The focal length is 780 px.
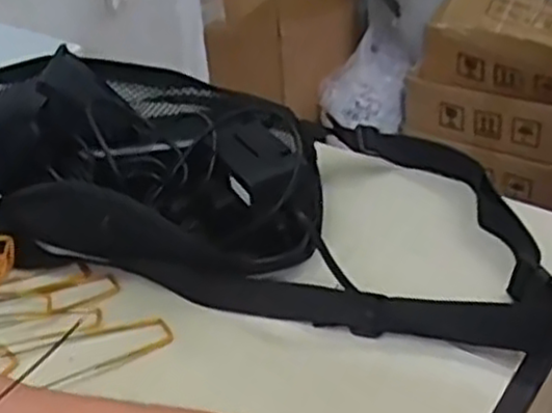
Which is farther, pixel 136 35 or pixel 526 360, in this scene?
pixel 136 35

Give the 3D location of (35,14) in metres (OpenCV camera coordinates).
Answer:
(-0.251, -0.202, 0.813)

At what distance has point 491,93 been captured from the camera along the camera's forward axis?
1.526 metres

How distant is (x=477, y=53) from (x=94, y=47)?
839 mm

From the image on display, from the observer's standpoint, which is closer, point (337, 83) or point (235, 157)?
point (235, 157)

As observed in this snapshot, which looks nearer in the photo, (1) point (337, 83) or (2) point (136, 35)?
(2) point (136, 35)

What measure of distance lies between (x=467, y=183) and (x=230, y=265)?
213 millimetres

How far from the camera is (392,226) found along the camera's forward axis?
1.872ft

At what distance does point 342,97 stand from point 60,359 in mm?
1319

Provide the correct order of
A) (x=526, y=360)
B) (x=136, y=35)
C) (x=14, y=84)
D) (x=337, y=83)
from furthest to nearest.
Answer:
1. (x=337, y=83)
2. (x=136, y=35)
3. (x=14, y=84)
4. (x=526, y=360)

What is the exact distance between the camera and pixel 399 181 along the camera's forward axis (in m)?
0.618

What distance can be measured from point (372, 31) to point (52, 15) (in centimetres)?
109.0

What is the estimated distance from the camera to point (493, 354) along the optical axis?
1.493 feet

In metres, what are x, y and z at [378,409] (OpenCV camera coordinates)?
(0.057, 0.114, 0.440)

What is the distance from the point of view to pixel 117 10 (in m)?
0.889

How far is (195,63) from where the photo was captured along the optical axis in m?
1.022

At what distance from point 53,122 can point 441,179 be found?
30.1 centimetres

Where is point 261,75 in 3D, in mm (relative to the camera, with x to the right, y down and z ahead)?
(-30, -271, 1616)

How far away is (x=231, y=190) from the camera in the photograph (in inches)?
20.22

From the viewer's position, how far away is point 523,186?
1.642 meters

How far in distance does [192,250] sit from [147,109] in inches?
6.40

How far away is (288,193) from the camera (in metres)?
0.499

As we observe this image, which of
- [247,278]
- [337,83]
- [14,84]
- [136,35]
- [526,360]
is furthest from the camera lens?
[337,83]
